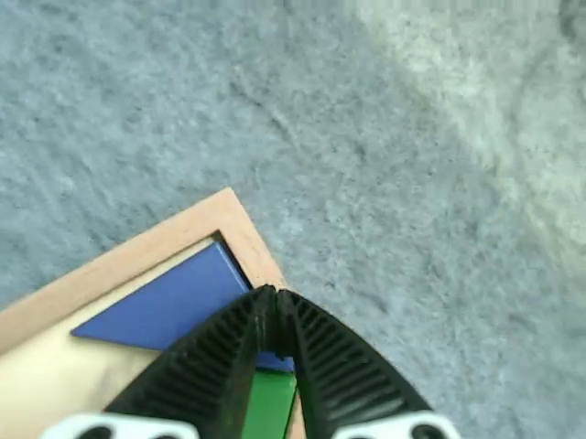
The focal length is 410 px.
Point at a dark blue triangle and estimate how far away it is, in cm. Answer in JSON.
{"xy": [169, 306], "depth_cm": 12.2}
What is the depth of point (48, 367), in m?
0.119
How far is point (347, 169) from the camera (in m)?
0.143
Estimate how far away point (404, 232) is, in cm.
14.5
